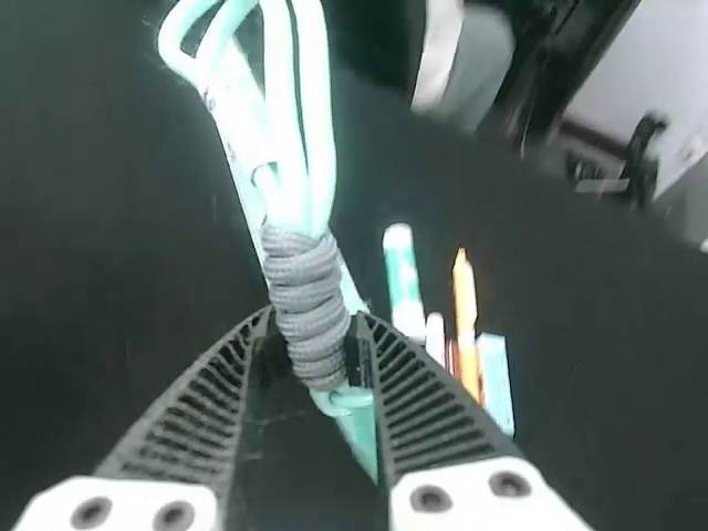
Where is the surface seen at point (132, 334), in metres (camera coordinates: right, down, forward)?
(-0.126, 0.045, 0.294)

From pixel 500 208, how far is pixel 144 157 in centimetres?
28.6

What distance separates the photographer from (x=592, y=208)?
44.5 cm

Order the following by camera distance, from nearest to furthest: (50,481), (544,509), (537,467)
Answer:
(544,509), (50,481), (537,467)

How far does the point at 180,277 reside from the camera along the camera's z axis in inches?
12.76

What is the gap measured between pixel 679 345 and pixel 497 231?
155 mm

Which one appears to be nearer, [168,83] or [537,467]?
[537,467]

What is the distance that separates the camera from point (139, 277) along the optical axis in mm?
318

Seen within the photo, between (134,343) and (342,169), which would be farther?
(342,169)

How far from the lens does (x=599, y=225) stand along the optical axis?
433 mm

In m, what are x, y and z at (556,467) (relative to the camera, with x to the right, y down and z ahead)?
(0.123, 0.124, 0.298)

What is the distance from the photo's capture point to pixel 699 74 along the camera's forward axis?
1151mm

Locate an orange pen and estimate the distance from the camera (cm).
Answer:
[465,314], 34.9 cm

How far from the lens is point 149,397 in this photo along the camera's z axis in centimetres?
27.5

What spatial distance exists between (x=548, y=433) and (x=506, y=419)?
0.095 ft

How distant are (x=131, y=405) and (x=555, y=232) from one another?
33.8 centimetres

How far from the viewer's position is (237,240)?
0.350m

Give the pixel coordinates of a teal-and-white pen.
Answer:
[401, 277]

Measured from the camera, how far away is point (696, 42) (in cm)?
112.9
